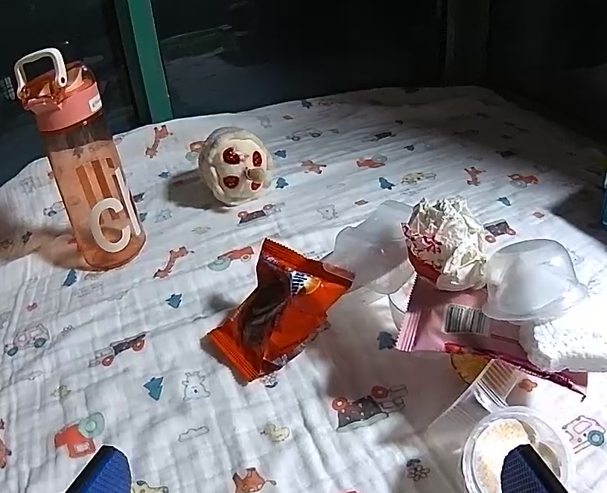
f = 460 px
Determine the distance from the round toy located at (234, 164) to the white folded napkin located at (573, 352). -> approx. 38.5 centimetres
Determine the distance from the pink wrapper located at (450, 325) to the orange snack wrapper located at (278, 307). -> approx. 11.8 centimetres
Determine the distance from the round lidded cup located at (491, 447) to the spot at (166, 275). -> approx. 33.3 centimetres
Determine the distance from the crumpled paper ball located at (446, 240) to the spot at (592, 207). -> approx. 34.0 centimetres
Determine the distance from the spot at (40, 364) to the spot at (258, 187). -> approx. 30.6 centimetres
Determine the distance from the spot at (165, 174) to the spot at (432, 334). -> approx. 47.7 centimetres
